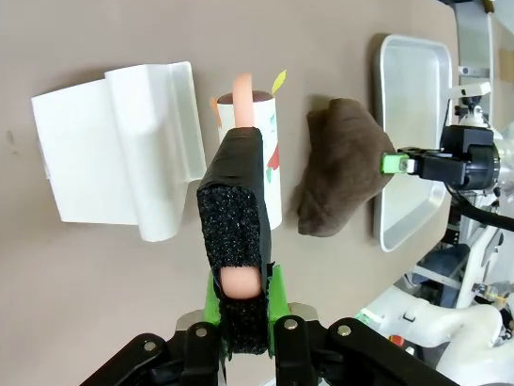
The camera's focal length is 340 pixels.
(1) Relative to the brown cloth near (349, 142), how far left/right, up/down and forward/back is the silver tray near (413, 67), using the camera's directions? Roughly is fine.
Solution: 8 inches to the right, 7 inches up, 6 inches forward
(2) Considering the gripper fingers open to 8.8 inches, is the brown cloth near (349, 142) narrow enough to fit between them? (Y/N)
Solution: Y
